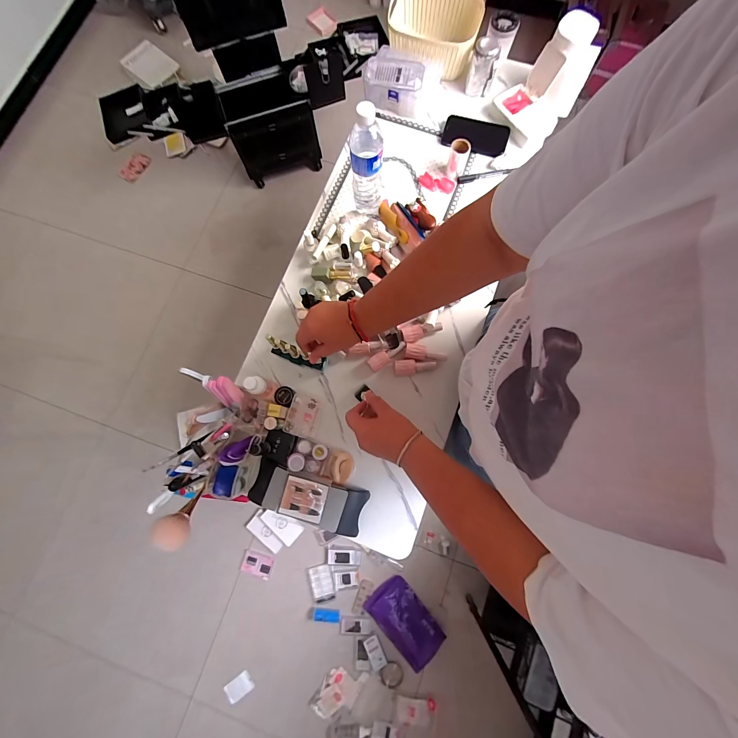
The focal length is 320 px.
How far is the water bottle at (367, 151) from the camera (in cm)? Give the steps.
Endpoints: (365, 99), (365, 214)
Real size ~ 22.7 cm
Size in the image = 214 - 99 = 115 px
Depth = focal length * real size / size in the image = 320 * 22.7 / 115 = 63.2 cm
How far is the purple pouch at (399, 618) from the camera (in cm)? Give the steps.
Endpoints: (377, 587), (435, 656)
Real size ~ 33.9 cm
Size in the image = sqrt((435 - 377)**2 + (656 - 587)**2) = 90 px
Depth = focal length * real size / size in the image = 320 * 33.9 / 90 = 120.5 cm
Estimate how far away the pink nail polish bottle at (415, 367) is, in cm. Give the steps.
Endpoints: (392, 366), (436, 366)
Real size ~ 8.8 cm
Size in the image = 436 - 392 = 44 px
Depth = focal length * real size / size in the image = 320 * 8.8 / 44 = 64.0 cm
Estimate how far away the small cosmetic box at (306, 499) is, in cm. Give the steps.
Endpoints: (282, 494), (324, 506)
Real size ~ 7.8 cm
Size in the image = sqrt((324 - 282)**2 + (506 - 494)**2) = 44 px
Depth = focal length * real size / size in the image = 320 * 7.8 / 44 = 56.7 cm
